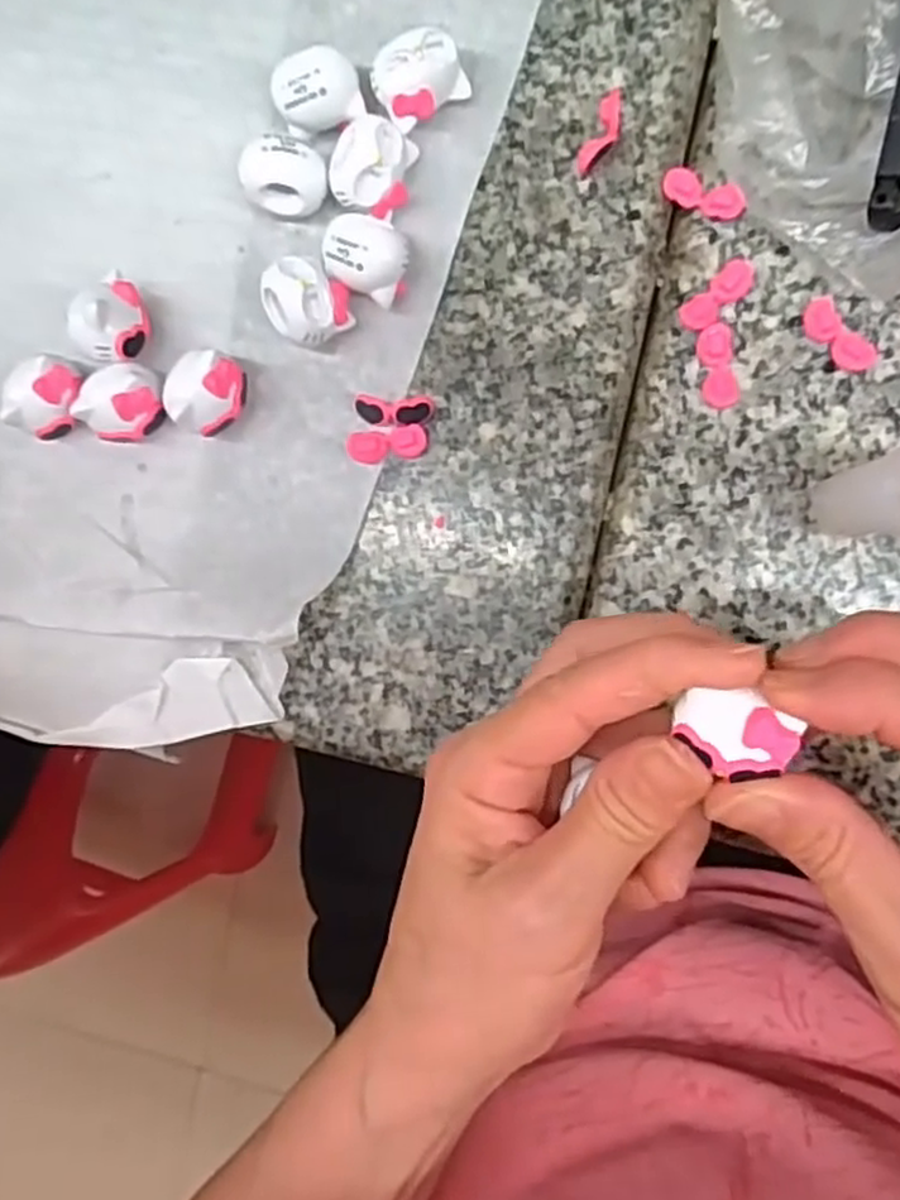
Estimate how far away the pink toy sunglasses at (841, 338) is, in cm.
26.0
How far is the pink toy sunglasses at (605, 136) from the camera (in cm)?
26.2
